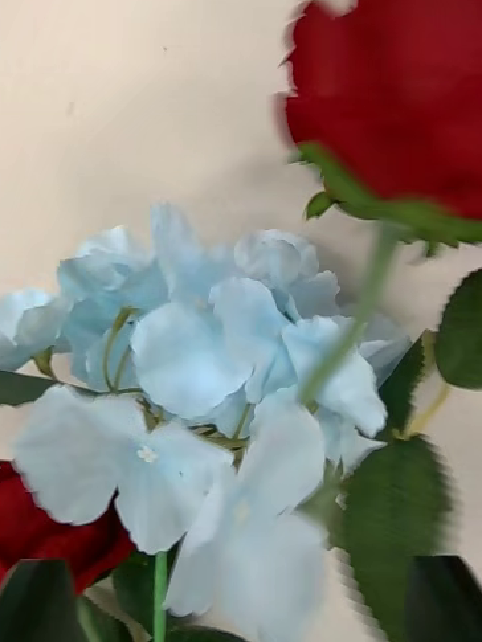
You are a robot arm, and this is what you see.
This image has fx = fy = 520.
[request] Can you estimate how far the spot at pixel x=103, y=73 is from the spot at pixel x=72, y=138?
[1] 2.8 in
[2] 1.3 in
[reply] [2]
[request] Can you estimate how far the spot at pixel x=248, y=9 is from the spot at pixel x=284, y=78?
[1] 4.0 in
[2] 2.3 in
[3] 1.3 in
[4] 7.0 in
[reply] [3]
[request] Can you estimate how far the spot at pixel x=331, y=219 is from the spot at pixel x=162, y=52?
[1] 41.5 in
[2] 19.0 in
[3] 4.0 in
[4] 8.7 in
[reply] [3]
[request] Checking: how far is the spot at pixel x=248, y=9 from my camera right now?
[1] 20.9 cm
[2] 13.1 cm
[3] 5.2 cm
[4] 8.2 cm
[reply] [1]
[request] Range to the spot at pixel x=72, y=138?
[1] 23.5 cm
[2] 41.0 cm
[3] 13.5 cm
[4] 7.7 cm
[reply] [1]
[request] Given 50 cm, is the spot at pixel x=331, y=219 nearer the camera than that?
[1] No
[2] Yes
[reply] [2]
